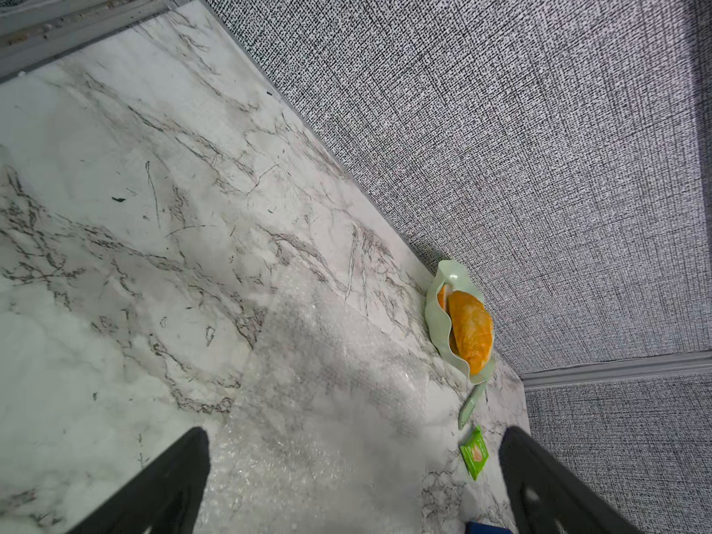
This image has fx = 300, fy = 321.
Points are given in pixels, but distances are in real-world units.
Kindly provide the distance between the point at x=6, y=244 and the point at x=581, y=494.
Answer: The point at x=6, y=244 and the point at x=581, y=494 sit about 11.8 in from each other.
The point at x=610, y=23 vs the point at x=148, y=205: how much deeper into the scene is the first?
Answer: Compared with the point at x=148, y=205, the point at x=610, y=23 is farther from the lens by 4.4 in.
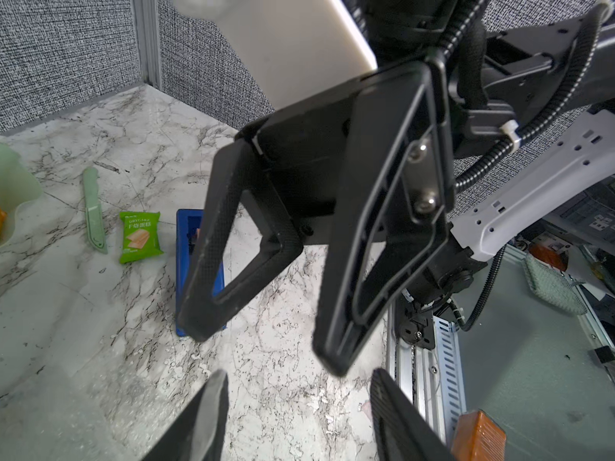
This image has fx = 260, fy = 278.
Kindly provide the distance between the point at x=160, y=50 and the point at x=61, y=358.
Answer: The point at x=160, y=50 and the point at x=61, y=358 sit about 26.2 in from each other.
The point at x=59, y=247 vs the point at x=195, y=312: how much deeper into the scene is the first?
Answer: Compared with the point at x=195, y=312, the point at x=59, y=247 is farther from the lens by 8.8 in.
